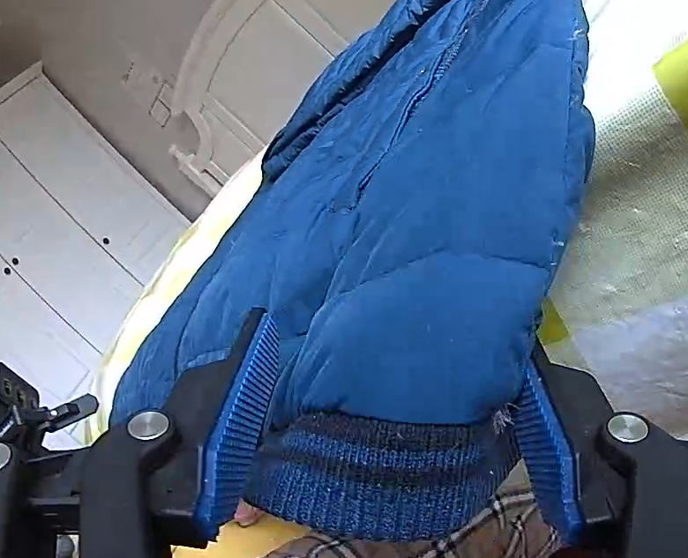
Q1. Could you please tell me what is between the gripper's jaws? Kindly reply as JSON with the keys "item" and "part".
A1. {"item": "blue padded jacket", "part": "ribbed knit edge"}

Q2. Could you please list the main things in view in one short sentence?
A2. I can see a blue padded jacket, a bed with a white headboard, white cabinet doors, some plaid fabric and black gripper jaws with blue ridged pads.

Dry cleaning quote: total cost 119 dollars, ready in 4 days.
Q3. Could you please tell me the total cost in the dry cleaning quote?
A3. 119 dollars

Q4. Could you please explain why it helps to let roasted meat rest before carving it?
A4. Resting helps the meat keep more of its juices when it is cut.

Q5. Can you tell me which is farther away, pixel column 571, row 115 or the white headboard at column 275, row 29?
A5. The white headboard at column 275, row 29

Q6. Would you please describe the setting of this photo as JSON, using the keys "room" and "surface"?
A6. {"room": "bedroom", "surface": "bed"}

